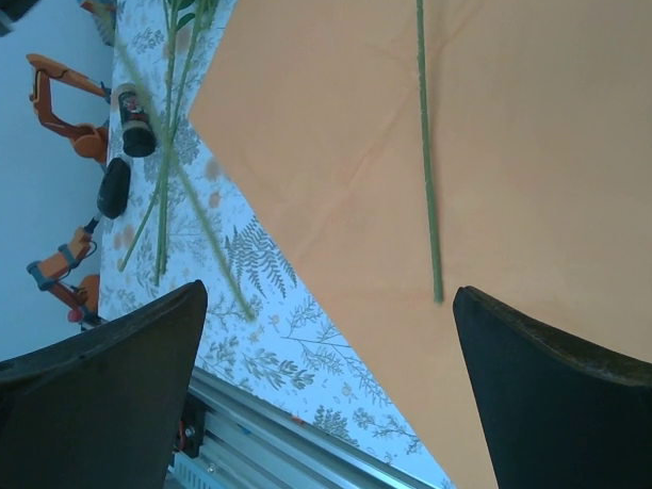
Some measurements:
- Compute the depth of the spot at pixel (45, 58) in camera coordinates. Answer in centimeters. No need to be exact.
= 70
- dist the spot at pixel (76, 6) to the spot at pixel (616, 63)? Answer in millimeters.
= 838
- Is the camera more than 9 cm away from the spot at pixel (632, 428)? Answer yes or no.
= no
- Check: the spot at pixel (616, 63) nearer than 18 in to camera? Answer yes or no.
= yes
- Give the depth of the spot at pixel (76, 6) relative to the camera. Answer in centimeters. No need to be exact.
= 73
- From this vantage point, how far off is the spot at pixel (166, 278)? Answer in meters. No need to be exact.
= 0.58
